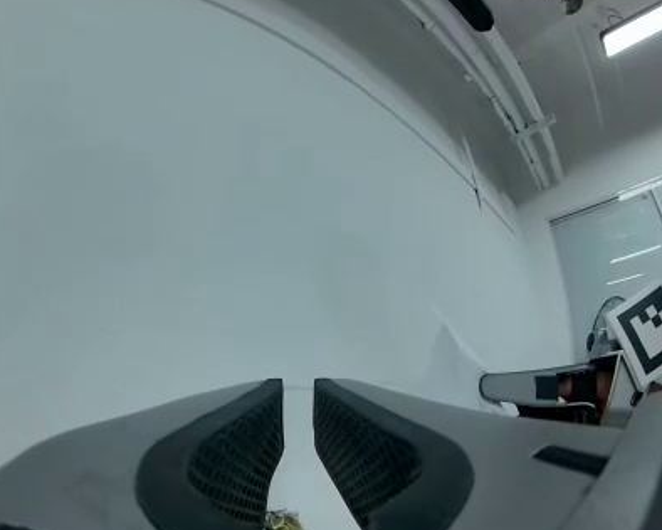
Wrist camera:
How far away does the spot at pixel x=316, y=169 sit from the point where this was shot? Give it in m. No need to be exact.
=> about 0.64 m
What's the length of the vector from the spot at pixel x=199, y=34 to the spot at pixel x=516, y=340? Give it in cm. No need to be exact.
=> about 212 cm
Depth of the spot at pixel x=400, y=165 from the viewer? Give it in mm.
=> about 946 mm
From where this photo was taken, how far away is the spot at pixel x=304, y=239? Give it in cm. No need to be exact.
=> about 56 cm
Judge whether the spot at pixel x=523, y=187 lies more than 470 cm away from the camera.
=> no
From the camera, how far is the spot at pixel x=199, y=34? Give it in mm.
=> about 494 mm
